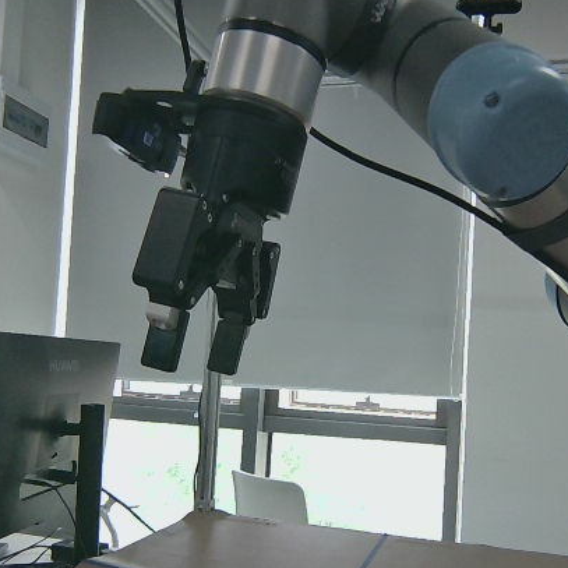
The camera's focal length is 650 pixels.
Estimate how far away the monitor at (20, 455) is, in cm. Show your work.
Real size ≈ 31.3 cm
Edges: (8, 534), (40, 336)
Apparent size = √((40 - 8)² + (534 - 336)²) = 201 px
Distance from the camera = focal length · real size / apparent size = 650 · 31.3 / 201 = 101.2 cm
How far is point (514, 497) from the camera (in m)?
2.40
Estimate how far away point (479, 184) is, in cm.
40.1
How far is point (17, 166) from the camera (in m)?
2.56
